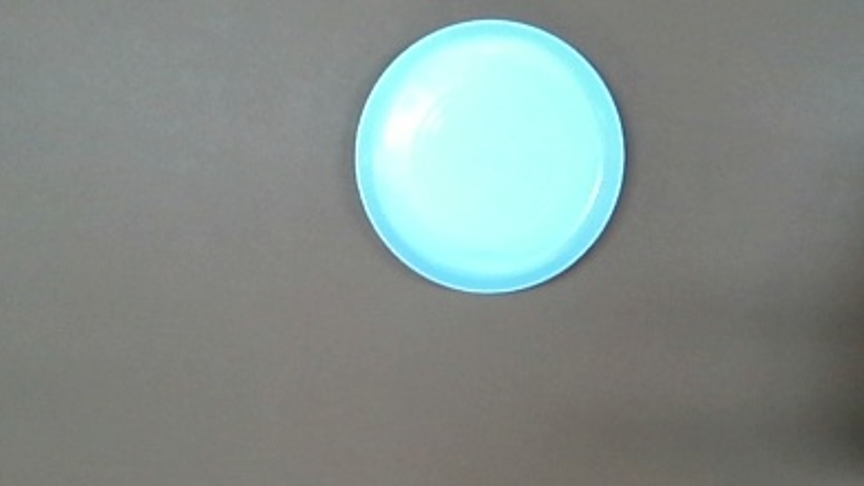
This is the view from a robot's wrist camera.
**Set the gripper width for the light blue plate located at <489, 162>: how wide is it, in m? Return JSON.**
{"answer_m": 0.183}

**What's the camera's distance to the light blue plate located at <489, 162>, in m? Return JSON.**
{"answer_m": 0.599}

